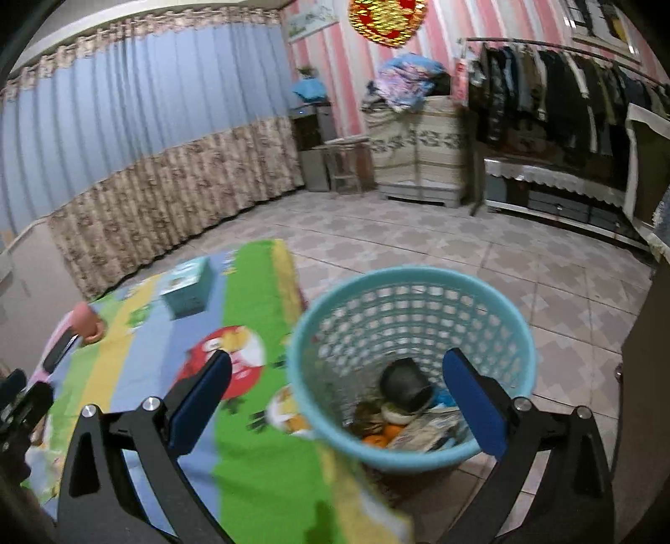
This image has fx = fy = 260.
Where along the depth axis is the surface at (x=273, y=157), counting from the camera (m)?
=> 2.68 m
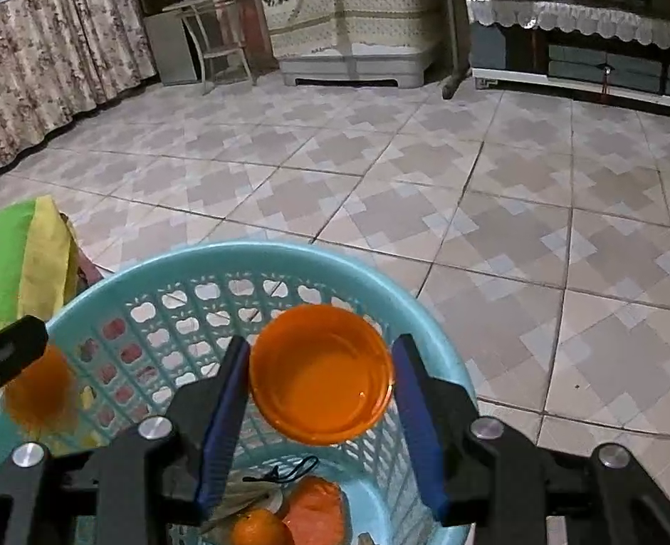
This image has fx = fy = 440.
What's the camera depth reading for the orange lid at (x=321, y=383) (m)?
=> 0.12 m
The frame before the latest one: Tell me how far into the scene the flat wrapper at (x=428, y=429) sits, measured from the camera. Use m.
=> 0.29 m
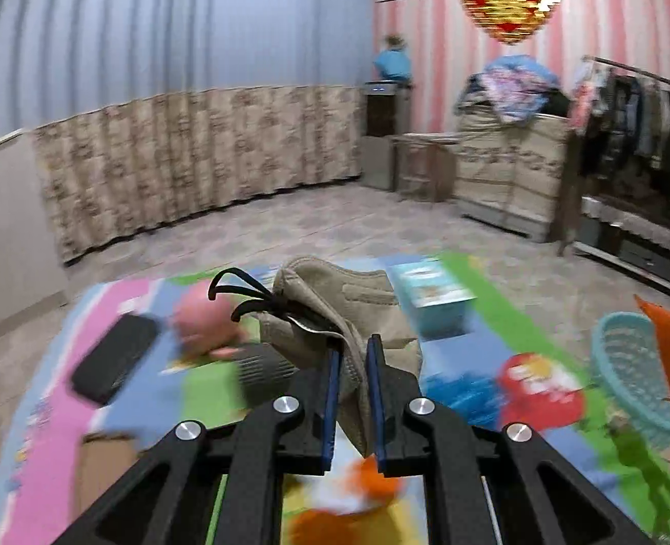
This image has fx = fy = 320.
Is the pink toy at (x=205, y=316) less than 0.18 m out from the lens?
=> no
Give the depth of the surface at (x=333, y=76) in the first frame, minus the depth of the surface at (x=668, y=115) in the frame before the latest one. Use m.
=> 0.88 m
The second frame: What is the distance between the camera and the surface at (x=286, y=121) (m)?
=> 1.70 m
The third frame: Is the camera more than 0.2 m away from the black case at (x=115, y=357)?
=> yes
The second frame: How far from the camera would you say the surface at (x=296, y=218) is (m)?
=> 1.17 m
